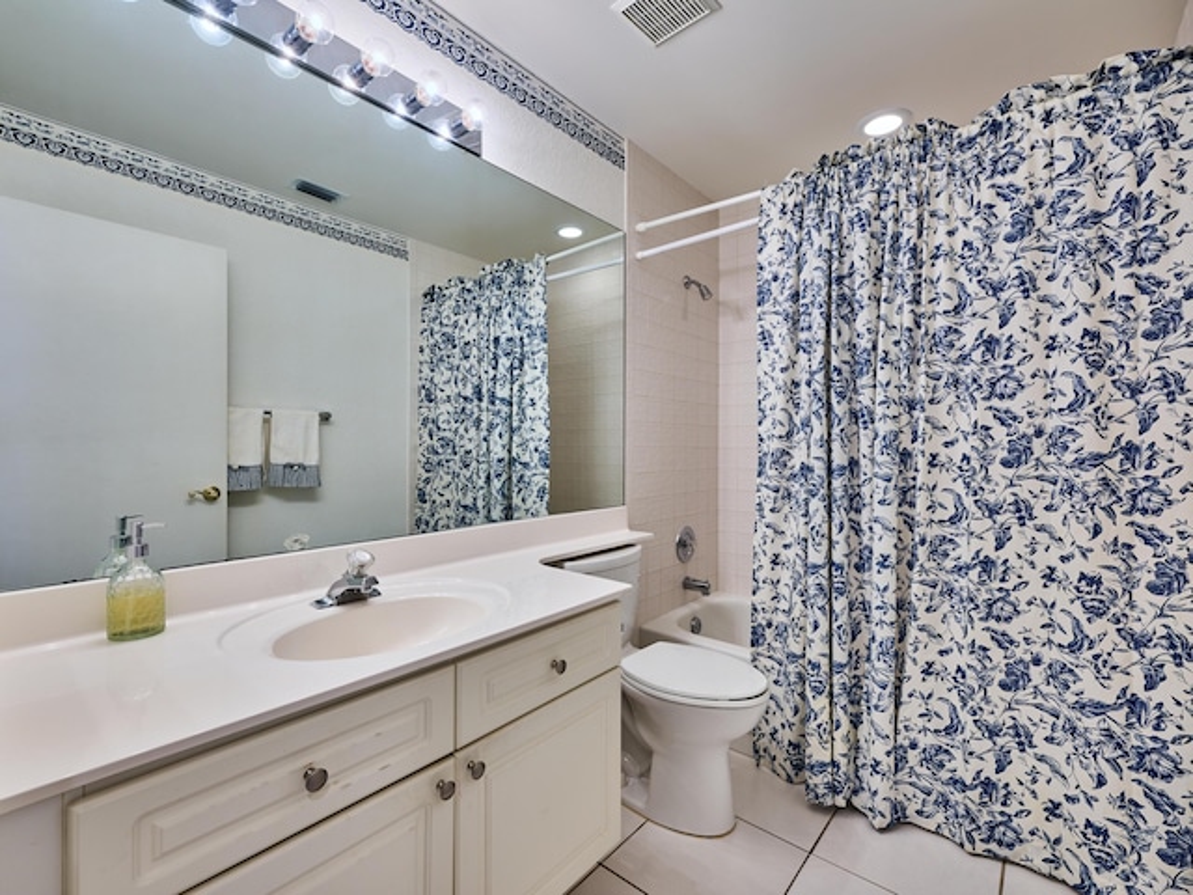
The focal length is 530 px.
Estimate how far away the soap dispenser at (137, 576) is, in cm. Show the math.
Opposite edges: (136, 521), (136, 640)
True size ≈ 21.0 cm
Size in the image = 640 - 521 = 119 px
Depth = focal length × true size / size in the image = 530 × 21.0 / 119 = 93.5 cm
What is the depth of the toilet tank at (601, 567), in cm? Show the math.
Opposite edges: (621, 546), (622, 646)
True size ≈ 35.4 cm
Size in the image = √((622 - 621)² + (646 - 546)²) = 100 px
Depth = focal length × true size / size in the image = 530 × 35.4 / 100 = 187.6 cm
